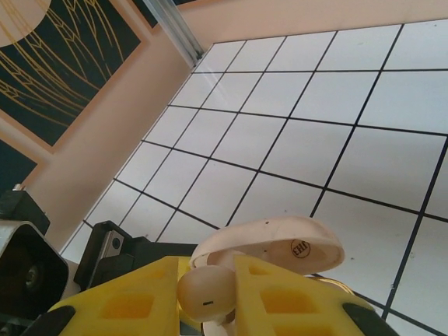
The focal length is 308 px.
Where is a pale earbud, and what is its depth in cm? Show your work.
Location: (206, 295)
Endpoints: (206, 266), (206, 321)
Size in the image = 321 - 266 = 55 px
Physical size ≈ 1.5 cm
Depth = focal length × physical size / size in the image = 308 × 1.5 / 55 = 8.4 cm
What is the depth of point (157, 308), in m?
0.06
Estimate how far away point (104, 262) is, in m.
0.15
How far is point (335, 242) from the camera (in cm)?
9.2
